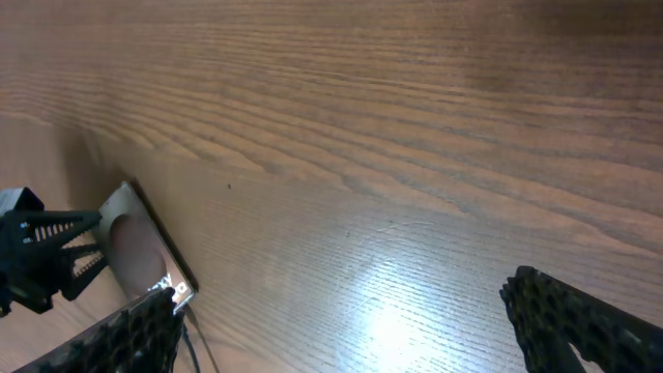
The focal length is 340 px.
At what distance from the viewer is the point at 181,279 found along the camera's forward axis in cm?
36.1

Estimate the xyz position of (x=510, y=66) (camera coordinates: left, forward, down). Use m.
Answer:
(-0.124, 0.227, -0.080)

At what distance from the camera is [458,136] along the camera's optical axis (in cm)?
24.3

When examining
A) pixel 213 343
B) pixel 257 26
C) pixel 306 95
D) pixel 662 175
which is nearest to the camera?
pixel 662 175

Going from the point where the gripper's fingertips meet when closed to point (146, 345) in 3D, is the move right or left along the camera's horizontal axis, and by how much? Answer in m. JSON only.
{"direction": "left", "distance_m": 0.046}

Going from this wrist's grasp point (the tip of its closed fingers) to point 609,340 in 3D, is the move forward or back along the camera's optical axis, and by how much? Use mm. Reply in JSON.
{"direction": "back", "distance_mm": 35}

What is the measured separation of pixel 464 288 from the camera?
0.802 feet

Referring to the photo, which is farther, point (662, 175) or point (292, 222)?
point (292, 222)

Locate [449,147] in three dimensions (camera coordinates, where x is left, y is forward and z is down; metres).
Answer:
(-0.089, 0.246, -0.027)

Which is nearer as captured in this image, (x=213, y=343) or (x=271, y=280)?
(x=271, y=280)

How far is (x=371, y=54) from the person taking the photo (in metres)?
0.270

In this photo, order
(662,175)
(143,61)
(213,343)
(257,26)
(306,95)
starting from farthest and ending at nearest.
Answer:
(143,61)
(213,343)
(257,26)
(306,95)
(662,175)

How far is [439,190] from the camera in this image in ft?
0.820

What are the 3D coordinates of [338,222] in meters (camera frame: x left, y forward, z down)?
(-0.008, 0.287, 0.032)

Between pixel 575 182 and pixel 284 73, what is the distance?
241 millimetres

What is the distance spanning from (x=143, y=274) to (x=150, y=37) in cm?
27.5

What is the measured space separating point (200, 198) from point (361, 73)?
0.211 metres

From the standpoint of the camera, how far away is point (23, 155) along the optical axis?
1.709 ft

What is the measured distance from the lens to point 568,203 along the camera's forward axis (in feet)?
0.705

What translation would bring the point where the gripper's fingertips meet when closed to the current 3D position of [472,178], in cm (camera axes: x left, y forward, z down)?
(-10.3, 14.5, -3.9)

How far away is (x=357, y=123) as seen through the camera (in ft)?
0.908

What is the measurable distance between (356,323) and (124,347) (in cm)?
23.2

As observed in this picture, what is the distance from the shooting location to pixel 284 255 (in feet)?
1.024

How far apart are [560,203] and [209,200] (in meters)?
0.306

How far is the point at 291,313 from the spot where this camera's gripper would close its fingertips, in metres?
0.234

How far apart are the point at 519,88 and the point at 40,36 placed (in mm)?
630

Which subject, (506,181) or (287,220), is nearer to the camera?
(506,181)
